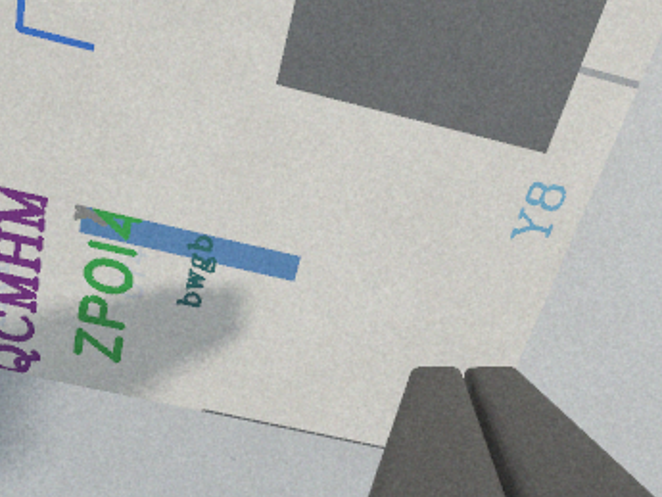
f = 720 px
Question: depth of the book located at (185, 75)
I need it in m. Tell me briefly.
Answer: I'd say 0.119 m.

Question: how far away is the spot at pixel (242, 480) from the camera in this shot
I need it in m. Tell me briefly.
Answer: Depth: 0.185 m.

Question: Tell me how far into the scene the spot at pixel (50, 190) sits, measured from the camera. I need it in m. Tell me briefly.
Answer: The spot at pixel (50, 190) sits about 0.127 m away.

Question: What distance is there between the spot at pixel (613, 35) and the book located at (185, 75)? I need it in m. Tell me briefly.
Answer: Around 0.070 m, point to point.

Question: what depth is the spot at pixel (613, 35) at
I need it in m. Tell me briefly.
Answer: I'd say 0.117 m.

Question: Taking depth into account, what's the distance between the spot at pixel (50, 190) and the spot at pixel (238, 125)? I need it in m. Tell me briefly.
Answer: I get 0.036 m.

